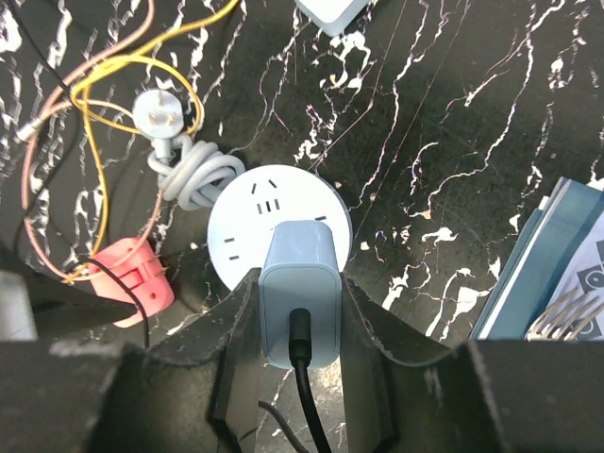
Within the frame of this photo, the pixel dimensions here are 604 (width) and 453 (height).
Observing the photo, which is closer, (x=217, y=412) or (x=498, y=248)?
(x=217, y=412)

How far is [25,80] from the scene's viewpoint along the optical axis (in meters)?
0.324

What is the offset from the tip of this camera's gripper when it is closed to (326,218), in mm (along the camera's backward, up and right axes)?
(-97, 27, 15)

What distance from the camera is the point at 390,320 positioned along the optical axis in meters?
0.093

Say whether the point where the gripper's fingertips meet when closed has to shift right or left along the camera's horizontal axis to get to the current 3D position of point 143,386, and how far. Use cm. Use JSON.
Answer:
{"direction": "left", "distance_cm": 1.6}

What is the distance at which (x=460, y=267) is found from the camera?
0.259 meters

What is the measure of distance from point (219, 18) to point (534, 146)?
0.815 feet

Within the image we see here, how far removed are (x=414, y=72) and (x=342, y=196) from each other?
10.1 cm

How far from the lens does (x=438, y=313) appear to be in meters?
0.264

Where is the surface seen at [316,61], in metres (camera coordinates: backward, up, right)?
(-0.271, 0.124, 0.008)

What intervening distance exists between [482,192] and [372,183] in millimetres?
75

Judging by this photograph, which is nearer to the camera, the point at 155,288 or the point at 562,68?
the point at 562,68

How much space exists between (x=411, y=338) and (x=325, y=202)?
170mm

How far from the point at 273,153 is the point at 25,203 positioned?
0.780 feet

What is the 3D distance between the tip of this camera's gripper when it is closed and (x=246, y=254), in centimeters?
11.6

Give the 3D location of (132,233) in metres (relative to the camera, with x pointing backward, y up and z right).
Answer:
(-0.311, -0.003, -0.146)

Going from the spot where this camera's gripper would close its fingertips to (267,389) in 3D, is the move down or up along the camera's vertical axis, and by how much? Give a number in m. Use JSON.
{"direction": "down", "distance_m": 0.107}

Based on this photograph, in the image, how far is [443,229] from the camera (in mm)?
260

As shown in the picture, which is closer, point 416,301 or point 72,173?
point 416,301

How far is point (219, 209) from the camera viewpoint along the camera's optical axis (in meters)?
0.259

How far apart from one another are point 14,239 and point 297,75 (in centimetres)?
29.6

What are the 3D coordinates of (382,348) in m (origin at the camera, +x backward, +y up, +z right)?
(-0.072, -0.023, 0.015)

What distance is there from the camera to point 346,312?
98 mm

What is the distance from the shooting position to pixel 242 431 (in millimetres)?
79

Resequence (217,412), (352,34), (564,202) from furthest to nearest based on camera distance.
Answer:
(352,34)
(564,202)
(217,412)

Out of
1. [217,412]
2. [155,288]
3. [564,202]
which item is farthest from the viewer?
[155,288]

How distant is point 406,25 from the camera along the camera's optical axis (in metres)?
0.257
